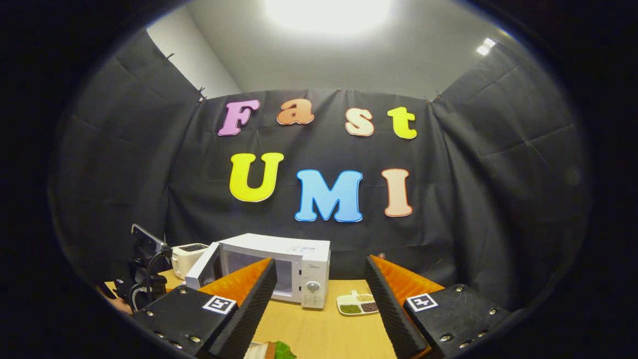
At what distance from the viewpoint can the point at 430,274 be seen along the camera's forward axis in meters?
0.723

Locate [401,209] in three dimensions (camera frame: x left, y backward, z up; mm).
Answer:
(-457, -888, -183)

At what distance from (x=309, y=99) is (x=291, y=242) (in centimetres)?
98.5

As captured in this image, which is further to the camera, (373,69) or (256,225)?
(373,69)

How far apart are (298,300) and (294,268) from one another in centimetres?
15.7

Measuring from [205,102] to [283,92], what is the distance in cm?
66.0

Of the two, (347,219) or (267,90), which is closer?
(347,219)

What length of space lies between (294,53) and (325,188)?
1.907 m

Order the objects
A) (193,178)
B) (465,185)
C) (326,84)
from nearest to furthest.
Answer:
(465,185), (193,178), (326,84)

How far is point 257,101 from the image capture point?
1.080m

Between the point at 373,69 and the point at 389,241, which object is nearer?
the point at 389,241

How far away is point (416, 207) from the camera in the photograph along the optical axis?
880 millimetres

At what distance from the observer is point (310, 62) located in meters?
1.722

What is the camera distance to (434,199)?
861 mm

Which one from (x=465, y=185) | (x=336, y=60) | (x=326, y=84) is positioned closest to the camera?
(x=465, y=185)

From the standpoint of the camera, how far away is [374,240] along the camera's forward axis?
855 millimetres

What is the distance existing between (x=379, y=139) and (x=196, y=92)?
4.947 ft

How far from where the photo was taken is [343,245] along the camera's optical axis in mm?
857

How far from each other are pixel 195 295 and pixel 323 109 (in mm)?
1154

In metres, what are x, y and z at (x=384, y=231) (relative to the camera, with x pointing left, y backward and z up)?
(-0.352, -0.864, -0.312)

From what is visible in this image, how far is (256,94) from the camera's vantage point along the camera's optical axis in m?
1.102

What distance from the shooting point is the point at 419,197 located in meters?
0.892

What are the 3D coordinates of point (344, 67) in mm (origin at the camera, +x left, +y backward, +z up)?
(-308, -1710, 1532)
